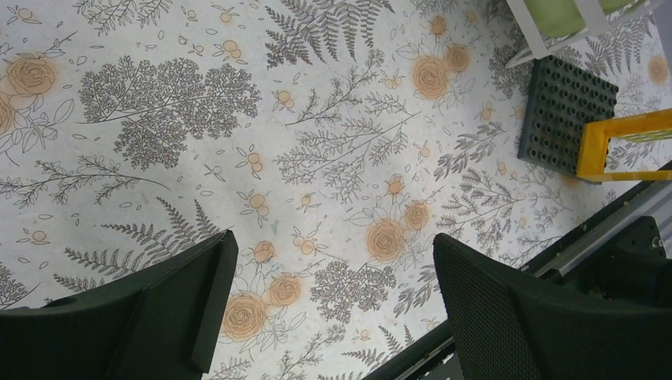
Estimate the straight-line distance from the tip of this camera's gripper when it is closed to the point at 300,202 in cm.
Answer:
15.9

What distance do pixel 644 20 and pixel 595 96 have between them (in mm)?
159

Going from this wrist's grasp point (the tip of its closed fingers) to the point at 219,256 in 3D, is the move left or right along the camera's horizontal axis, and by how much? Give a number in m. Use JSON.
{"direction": "left", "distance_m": 0.042}

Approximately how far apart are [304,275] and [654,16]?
0.577 m

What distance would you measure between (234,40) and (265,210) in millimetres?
146

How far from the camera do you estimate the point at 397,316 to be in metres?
0.336

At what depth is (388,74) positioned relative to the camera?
33.3 cm

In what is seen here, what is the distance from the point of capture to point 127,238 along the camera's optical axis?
26.2cm

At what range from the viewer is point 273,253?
0.977 feet

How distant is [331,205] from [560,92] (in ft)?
0.996

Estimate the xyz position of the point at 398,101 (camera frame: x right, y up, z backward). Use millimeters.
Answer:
(60, 91, -336)

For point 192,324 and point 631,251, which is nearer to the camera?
point 192,324

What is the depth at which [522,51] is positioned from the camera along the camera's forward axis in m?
0.373

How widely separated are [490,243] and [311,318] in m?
0.211

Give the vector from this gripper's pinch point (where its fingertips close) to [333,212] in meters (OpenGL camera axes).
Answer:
(-0.002, 0.001, -0.166)

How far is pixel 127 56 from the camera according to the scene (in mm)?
261

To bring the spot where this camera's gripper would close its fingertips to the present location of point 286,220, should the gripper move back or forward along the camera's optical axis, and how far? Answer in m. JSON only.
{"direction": "forward", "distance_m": 0.152}

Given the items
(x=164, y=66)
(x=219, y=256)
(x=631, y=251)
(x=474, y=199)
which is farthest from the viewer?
(x=631, y=251)

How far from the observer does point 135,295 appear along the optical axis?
7.9 cm

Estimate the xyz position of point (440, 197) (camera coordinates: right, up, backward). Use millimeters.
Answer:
(106, -4, -352)

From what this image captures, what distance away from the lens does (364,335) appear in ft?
1.066

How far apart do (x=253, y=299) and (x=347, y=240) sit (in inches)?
3.86

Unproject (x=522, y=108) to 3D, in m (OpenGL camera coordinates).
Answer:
(0.212, 0.097, -0.387)

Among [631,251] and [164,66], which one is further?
[631,251]

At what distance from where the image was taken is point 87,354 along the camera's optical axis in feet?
0.203

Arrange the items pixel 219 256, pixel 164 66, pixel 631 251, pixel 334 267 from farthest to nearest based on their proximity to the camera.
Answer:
pixel 631 251 → pixel 334 267 → pixel 164 66 → pixel 219 256

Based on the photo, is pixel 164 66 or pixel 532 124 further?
pixel 532 124
